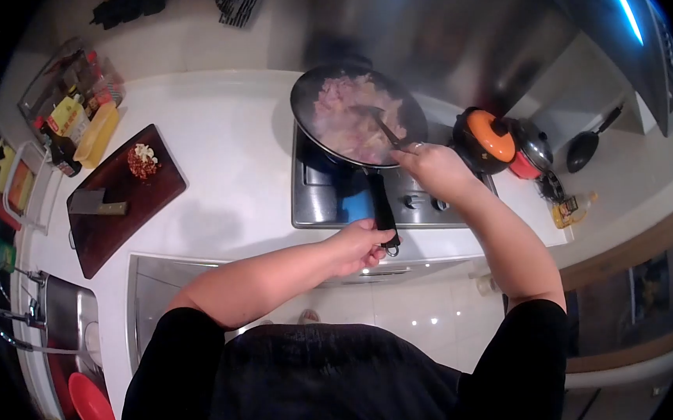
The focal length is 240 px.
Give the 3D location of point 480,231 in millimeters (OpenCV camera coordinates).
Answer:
(185, 28, 269)

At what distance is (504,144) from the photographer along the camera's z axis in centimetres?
56.7

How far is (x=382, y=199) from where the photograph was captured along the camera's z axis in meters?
0.406

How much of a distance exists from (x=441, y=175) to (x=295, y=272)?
222mm

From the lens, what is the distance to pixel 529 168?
772mm

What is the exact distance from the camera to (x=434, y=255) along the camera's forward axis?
1.896 feet

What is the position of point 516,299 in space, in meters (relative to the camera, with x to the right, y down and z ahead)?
(0.262, 0.132, 0.261)

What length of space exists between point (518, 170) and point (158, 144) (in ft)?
4.373

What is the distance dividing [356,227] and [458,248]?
45.6cm

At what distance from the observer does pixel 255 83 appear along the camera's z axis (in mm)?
636

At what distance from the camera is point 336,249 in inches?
12.15

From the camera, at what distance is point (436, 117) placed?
2.501 ft

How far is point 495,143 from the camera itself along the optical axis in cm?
56.6

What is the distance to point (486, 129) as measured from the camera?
56.3 cm

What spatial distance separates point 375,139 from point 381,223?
0.887ft

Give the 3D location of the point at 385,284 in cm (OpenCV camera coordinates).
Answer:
(29.1, 44.7, 137.4)
